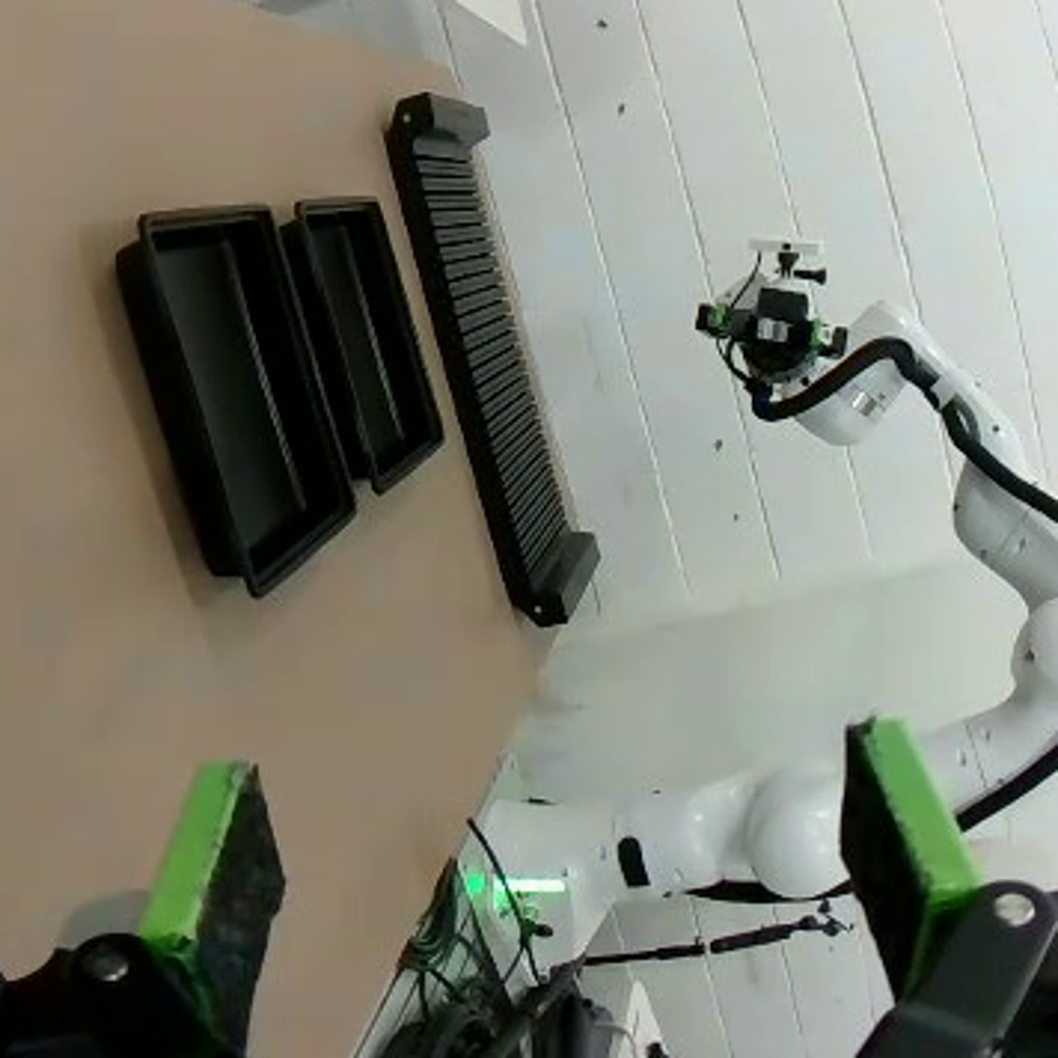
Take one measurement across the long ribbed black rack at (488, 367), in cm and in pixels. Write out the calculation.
Physical span ≈ 47.5 cm
Opposite edges: (424, 92), (563, 621)
Span in pixels = sqrt((563 - 424)^2 + (621 - 92)^2) = 547 px
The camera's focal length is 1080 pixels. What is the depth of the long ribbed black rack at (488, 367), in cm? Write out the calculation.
Distance = focal length * physical span / span in pixels = 1080 * 47.5 / 547 = 93.8 cm
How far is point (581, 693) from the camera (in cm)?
217.3
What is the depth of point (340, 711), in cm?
59.8
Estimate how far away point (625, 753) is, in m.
2.169
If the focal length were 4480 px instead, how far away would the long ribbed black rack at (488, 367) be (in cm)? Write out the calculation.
Distance = focal length * physical span / span in pixels = 4480 * 47.5 / 547 = 389.0 cm
